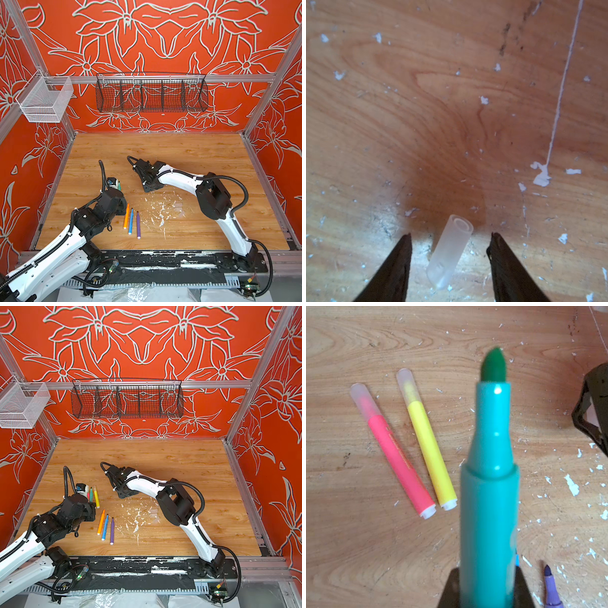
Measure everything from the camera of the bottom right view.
The distance from the spot at pixel (x=363, y=486) to the green pen @ (x=488, y=476) is 19.6 cm.
Looking through the camera, the green pen @ (x=488, y=476) is about 5.7 cm away.
The spot at pixel (x=427, y=418) and the spot at pixel (x=510, y=526) sit about 20.1 cm from each other.
